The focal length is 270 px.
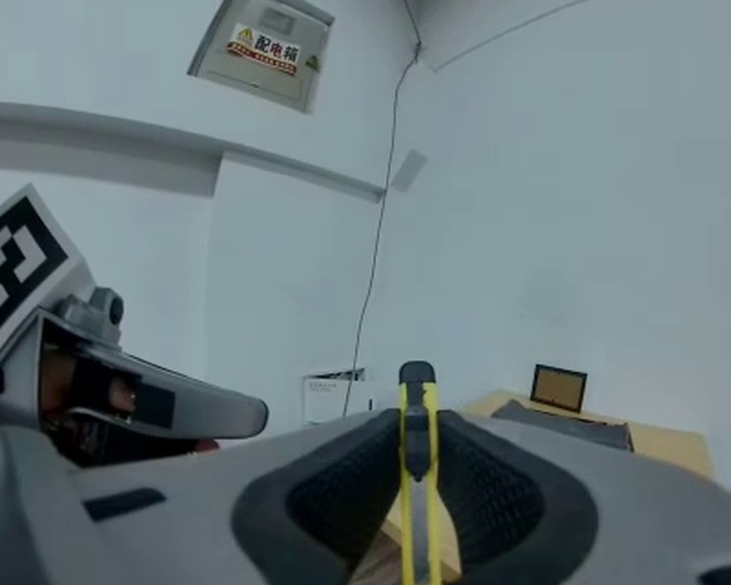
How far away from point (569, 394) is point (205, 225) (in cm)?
126.5

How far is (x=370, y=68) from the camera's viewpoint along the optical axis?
3.415ft

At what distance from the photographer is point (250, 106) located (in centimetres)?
81.6

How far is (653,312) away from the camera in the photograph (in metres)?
0.444

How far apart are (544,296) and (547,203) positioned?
283 mm

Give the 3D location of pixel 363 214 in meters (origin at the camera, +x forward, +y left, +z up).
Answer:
(1.158, 0.013, 0.335)

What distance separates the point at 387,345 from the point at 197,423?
1153 millimetres

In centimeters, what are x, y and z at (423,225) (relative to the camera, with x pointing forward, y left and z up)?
(110.4, -23.8, 28.2)

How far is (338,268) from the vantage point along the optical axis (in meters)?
1.115

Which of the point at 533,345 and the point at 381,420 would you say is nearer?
the point at 381,420

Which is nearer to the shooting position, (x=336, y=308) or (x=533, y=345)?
(x=533, y=345)

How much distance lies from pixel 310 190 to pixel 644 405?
1.262m

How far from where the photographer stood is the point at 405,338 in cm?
116.2

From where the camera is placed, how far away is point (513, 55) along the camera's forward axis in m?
0.740

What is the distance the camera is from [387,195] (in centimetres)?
119.6

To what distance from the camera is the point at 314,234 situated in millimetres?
1049

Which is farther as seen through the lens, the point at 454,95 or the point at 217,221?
the point at 454,95
